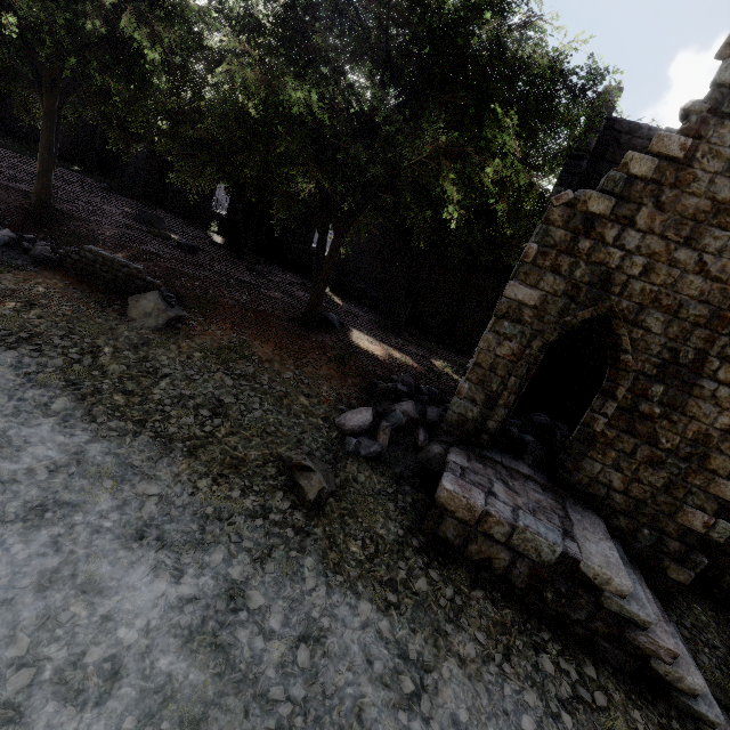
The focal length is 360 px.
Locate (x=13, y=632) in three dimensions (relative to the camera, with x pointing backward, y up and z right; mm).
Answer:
(-4113, -3014, -3965)

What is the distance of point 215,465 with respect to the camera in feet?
22.6

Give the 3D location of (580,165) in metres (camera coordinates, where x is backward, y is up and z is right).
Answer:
(-10.27, 5.60, 6.05)

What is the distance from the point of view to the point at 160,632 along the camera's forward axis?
4.57 metres

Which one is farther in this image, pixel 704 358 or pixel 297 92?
pixel 297 92

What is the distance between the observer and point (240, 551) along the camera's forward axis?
5758 millimetres

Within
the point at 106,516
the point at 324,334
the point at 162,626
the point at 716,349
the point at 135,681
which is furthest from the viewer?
the point at 324,334

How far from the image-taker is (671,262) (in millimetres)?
7023

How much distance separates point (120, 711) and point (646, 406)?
9644 millimetres

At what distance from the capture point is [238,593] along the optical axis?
5250 millimetres

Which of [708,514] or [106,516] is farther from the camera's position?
[708,514]

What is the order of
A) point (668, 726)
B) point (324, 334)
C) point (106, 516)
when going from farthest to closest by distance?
point (324, 334) → point (668, 726) → point (106, 516)

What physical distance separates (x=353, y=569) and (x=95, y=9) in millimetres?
12537

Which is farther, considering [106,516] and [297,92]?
[297,92]

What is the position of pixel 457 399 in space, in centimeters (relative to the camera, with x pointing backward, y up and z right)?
(-884, -84, 225)

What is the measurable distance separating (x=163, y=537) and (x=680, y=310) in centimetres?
1002

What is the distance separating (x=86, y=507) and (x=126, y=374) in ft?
10.8

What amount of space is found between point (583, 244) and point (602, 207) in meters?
0.74

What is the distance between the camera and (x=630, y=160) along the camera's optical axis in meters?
6.91

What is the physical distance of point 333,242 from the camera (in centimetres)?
1193

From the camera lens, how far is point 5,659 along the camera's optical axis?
3936 mm

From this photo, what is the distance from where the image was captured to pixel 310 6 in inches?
364

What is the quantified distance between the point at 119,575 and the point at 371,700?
3.74m
